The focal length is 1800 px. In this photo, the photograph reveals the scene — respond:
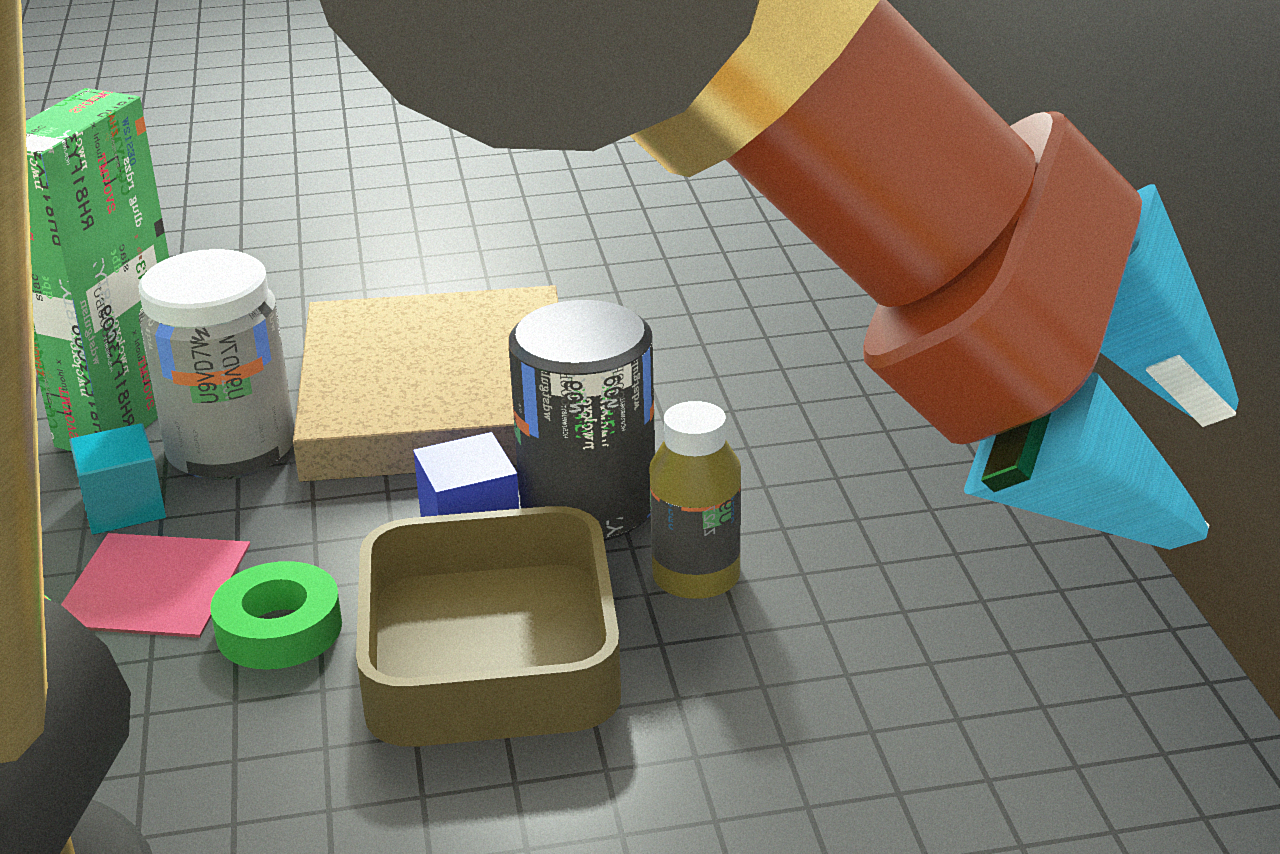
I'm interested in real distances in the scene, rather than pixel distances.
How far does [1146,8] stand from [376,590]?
0.58 meters

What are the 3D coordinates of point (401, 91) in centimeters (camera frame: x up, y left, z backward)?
(7.6, 5.4, -40.8)

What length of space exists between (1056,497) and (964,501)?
0.51 metres

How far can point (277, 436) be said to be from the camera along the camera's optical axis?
3.317 ft

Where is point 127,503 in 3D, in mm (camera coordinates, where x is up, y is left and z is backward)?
(-41, 275, -966)

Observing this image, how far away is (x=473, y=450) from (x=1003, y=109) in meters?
0.58

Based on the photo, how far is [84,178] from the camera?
0.97 meters

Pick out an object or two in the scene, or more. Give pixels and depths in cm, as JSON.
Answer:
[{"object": "jar", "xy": [216, 364], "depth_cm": 96.6}, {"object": "cube", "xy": [117, 478], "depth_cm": 95.7}]

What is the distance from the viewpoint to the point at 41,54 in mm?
1604

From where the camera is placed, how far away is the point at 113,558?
94.7 centimetres

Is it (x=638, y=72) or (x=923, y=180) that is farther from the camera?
(x=923, y=180)

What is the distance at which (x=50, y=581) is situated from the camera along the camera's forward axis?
934 millimetres

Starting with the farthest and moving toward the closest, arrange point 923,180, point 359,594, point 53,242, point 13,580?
point 53,242, point 359,594, point 13,580, point 923,180

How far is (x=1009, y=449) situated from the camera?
46.0 centimetres

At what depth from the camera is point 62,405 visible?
102.3 cm

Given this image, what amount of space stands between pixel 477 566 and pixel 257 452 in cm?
16.2

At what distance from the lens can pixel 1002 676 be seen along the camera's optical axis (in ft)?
2.79

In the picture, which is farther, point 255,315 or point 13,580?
point 255,315
